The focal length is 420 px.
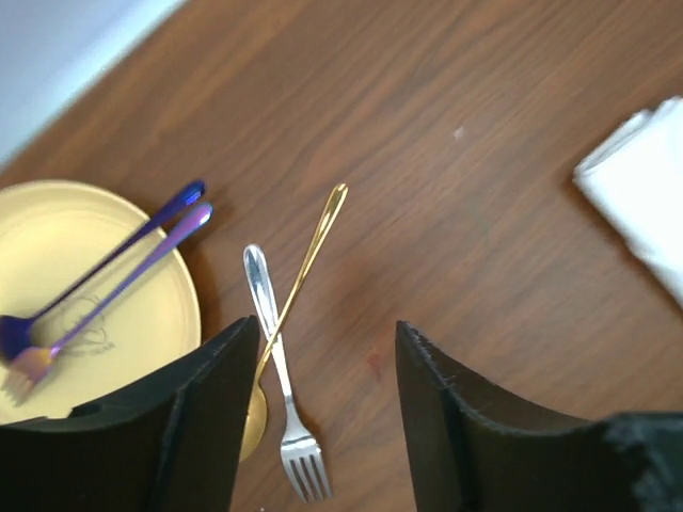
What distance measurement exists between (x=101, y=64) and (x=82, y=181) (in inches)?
3.43

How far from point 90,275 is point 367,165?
20.4 cm

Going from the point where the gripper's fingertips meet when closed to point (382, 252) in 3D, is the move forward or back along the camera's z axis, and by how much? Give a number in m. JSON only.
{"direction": "forward", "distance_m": 0.149}

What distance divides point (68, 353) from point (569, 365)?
359 mm

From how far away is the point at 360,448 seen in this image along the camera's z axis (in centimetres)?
30.0

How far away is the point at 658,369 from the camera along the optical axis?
29.3 centimetres

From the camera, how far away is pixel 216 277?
301mm

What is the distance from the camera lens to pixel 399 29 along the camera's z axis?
0.965 ft

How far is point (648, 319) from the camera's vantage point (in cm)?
29.2

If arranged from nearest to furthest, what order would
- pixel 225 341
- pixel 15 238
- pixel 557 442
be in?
pixel 557 442
pixel 225 341
pixel 15 238

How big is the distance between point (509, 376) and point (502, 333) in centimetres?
3.1

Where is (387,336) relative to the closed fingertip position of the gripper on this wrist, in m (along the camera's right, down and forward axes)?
(0.036, 0.031, 0.150)

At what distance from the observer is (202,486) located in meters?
0.088

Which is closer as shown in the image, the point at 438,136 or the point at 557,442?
the point at 557,442

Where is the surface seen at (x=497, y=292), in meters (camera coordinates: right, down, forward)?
(0.106, 0.024, 0.295)

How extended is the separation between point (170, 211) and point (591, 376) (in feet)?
1.023

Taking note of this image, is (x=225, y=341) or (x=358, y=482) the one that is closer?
(x=225, y=341)

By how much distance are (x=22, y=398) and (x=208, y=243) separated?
0.172 metres

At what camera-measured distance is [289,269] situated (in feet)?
0.981

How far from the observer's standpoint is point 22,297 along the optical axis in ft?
0.952

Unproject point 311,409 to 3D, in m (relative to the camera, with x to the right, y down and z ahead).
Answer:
(-0.027, 0.108, 0.301)

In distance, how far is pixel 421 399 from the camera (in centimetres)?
9.6

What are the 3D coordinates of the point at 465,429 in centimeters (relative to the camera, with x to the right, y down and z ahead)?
(1.8, 2.6, 6.3)

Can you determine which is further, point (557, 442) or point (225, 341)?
point (225, 341)

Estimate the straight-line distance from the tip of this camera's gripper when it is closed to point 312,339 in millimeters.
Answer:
156

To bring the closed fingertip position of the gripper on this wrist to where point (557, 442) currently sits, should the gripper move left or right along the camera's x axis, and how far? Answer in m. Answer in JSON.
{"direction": "right", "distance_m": 0.029}

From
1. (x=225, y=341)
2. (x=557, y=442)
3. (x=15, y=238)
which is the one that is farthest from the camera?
(x=15, y=238)
